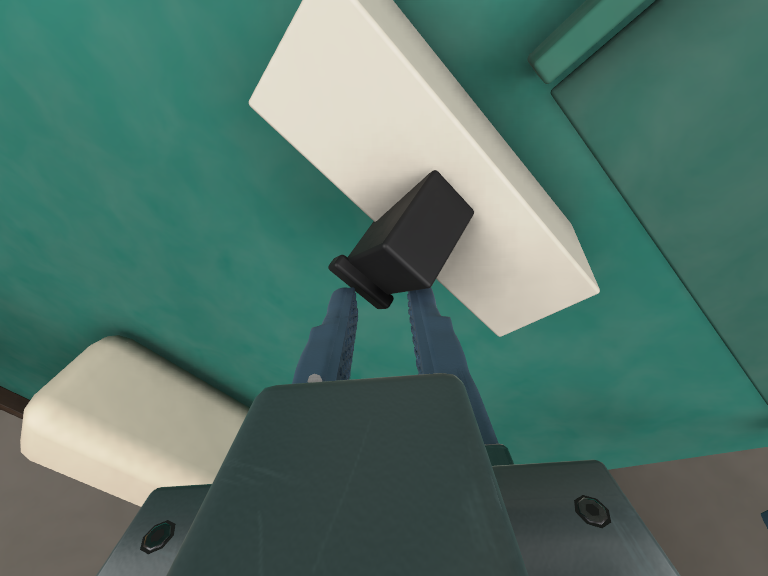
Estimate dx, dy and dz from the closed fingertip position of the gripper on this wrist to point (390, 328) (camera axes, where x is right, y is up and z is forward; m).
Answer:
(0.007, -0.033, 0.155)

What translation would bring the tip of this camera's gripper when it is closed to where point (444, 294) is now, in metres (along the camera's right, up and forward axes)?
(0.052, 0.000, 0.114)

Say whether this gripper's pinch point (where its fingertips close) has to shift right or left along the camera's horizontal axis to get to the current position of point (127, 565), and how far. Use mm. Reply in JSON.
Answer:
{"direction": "left", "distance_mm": 37}

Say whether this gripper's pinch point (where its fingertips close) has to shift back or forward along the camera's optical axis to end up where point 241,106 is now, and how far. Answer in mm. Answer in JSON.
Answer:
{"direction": "forward", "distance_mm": 48}

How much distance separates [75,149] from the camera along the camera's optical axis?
0.870 feet

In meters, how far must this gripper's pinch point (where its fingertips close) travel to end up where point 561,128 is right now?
0.140

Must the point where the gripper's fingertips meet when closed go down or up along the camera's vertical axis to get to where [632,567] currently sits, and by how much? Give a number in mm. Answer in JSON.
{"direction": "down", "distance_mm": 31}

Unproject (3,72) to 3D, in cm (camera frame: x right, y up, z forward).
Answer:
(-26.9, 15.2, 23.6)

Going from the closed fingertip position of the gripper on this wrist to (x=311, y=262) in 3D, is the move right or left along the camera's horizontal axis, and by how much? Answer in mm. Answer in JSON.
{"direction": "left", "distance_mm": 62}

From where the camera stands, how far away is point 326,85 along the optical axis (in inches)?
5.22

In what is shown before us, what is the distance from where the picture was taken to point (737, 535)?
1065 mm

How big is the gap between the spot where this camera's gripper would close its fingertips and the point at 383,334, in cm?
16.8

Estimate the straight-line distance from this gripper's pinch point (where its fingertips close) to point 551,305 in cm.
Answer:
9.1

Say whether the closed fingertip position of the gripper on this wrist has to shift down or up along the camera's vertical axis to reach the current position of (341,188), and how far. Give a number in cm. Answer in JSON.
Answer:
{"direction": "up", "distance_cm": 5.4}

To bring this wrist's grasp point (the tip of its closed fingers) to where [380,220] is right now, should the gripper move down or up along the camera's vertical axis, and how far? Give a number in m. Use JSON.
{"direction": "up", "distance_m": 0.038}

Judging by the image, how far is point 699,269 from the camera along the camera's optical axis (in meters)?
0.221

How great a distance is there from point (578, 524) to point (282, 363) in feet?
1.280

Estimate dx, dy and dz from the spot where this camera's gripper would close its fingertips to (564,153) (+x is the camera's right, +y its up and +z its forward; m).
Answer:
(0.107, 0.085, 0.027)

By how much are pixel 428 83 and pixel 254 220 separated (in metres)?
0.193

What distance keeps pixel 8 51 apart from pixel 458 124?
0.313 metres
